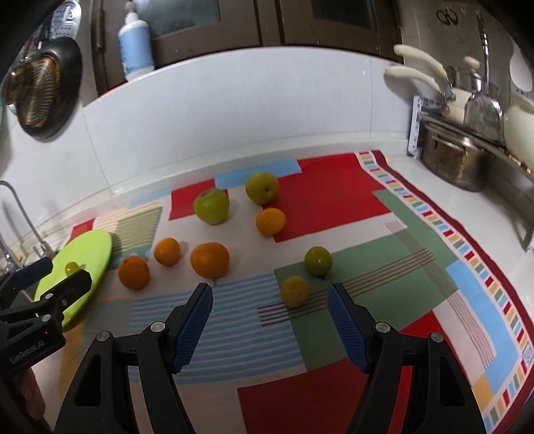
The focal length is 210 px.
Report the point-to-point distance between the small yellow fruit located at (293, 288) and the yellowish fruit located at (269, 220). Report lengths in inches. 3.7
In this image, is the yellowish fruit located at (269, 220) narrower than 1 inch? No.
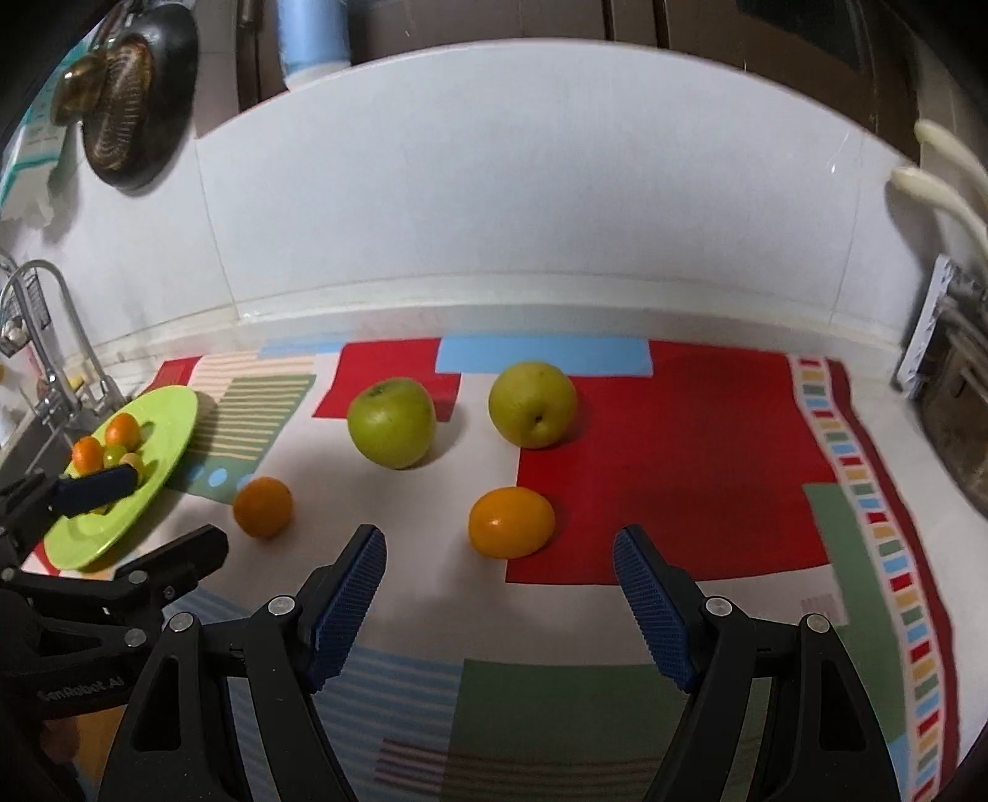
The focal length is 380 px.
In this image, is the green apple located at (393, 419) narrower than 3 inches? Yes.
